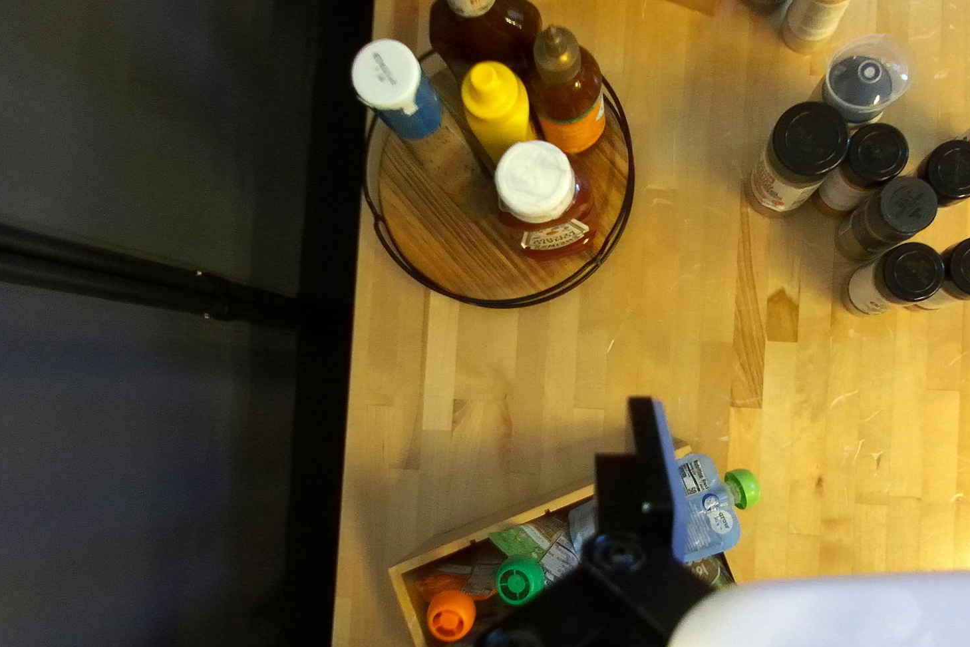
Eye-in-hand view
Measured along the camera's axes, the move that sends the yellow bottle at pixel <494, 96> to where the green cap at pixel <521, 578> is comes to 1.9 cm right, 33.2 cm down and 0.2 cm back.
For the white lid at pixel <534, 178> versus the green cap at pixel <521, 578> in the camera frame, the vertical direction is up.
